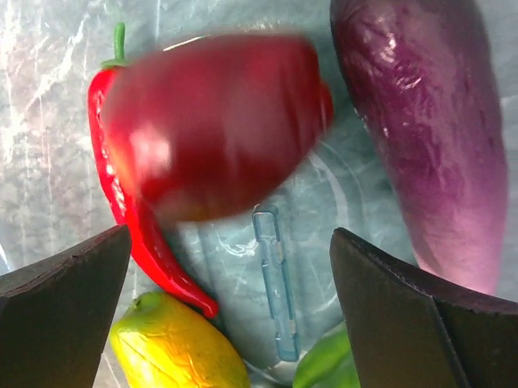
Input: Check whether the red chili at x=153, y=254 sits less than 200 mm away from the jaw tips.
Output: yes
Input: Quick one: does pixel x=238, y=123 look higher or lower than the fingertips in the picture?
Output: higher
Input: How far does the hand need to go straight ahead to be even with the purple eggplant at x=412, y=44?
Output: 24 mm
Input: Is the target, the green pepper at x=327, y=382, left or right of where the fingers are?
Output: right
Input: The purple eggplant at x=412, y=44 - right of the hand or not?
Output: yes
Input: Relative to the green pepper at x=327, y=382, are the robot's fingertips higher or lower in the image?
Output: higher
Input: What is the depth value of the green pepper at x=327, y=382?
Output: 169 mm
